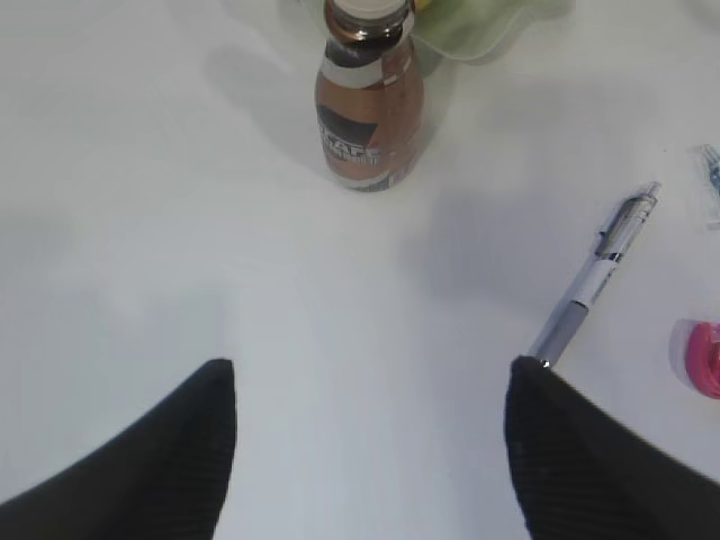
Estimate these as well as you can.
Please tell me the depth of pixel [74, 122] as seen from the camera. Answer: Roughly 37.2 cm.
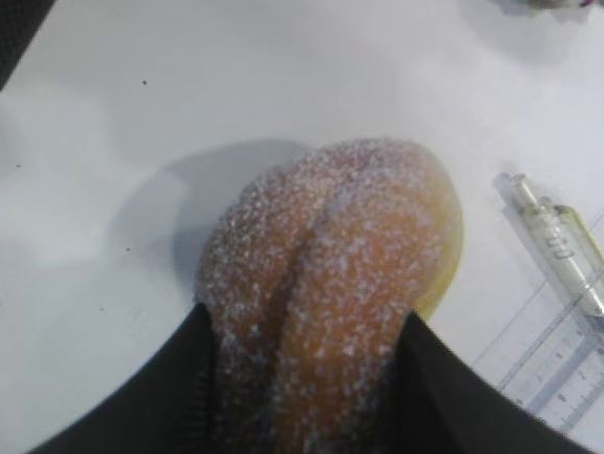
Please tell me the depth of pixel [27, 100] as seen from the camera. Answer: Roughly 16.0 cm.
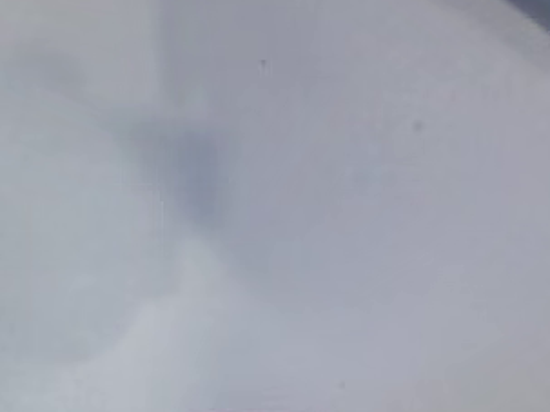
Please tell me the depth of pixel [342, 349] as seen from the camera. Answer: Roughly 19.1 cm.
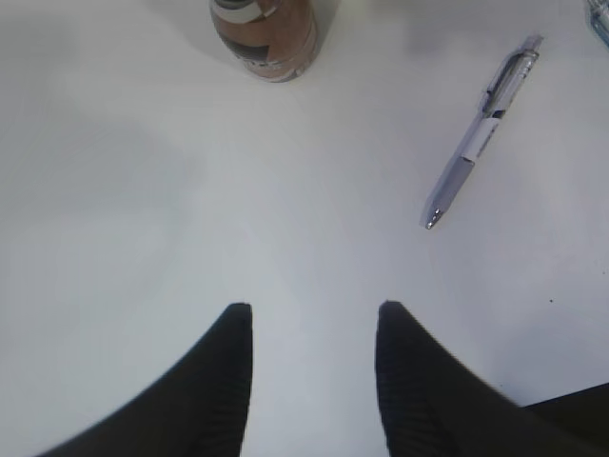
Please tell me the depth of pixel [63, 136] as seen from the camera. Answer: Roughly 36.4 cm.
